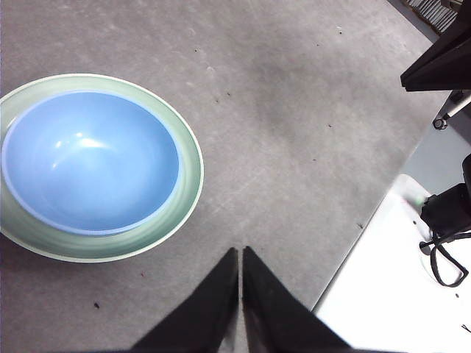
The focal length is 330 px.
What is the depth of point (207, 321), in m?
0.076
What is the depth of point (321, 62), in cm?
59.5
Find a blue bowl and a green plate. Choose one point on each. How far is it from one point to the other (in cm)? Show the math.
Blue bowl: at (90, 167), depth ≈ 32.9 cm
Green plate: at (25, 229), depth ≈ 26.5 cm
Difference in the image plane ≈ 5.6 cm
Depth difference = 32.9 − 26.5 = 6.4 cm
Distance = √(difference in the image plane² + depth difference²) = √(5.6² + 6.4²) = 8.5 cm
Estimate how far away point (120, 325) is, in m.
0.282
